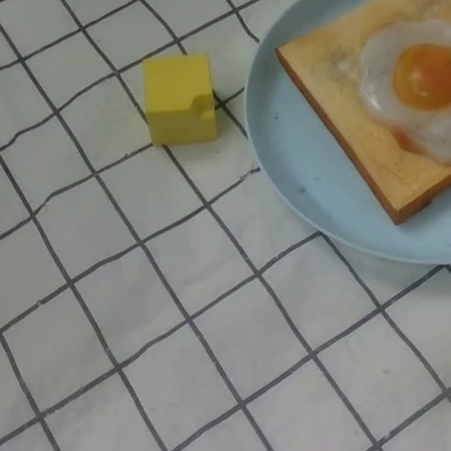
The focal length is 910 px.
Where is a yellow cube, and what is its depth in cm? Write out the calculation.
Position in the image: (178, 75)
Endpoints: (175, 56), (183, 142)
Apparent size = sqrt((183 - 175)**2 + (142 - 56)**2) = 86 px
Real size ~ 4.6 cm
Distance = focal length * real size / apparent size = 910 * 4.6 / 86 = 48.7 cm
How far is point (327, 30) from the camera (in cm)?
50.4
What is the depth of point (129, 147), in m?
0.496
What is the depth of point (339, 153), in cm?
48.5
